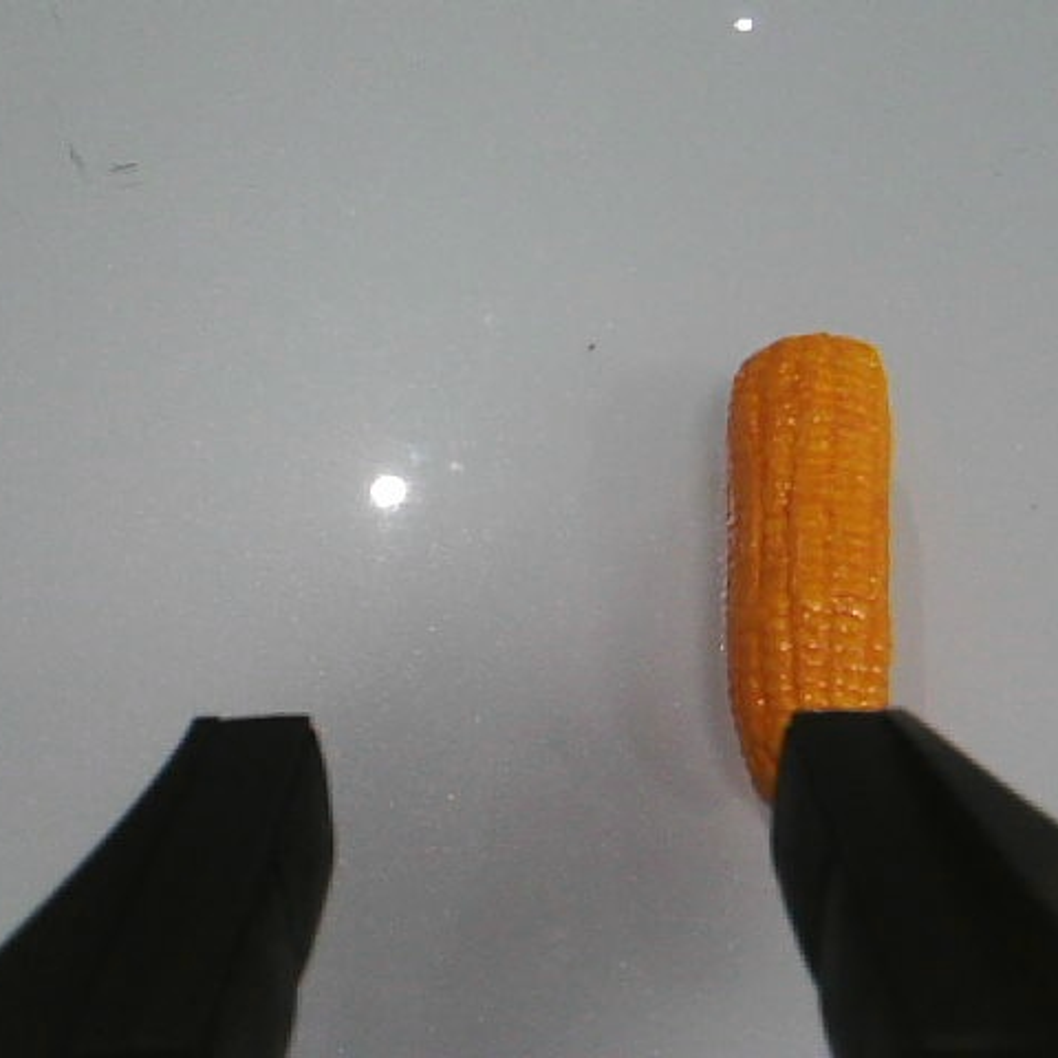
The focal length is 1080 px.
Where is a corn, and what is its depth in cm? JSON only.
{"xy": [812, 554], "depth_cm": 27.2}
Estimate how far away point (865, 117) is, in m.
0.403
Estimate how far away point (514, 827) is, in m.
0.285
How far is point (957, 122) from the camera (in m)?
0.398
